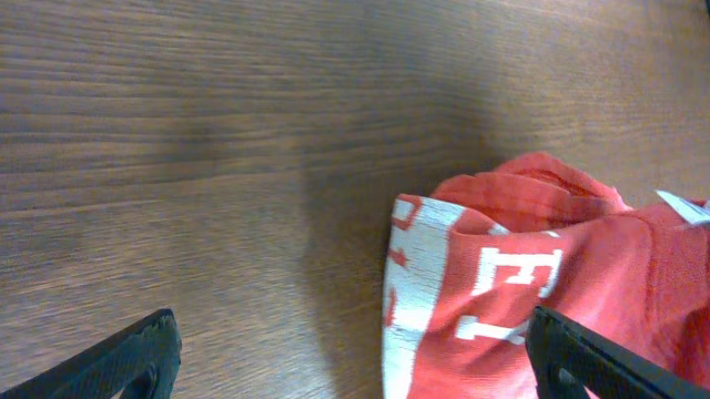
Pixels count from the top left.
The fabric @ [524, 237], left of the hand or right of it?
right

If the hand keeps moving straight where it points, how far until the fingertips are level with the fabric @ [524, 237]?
4.7 cm

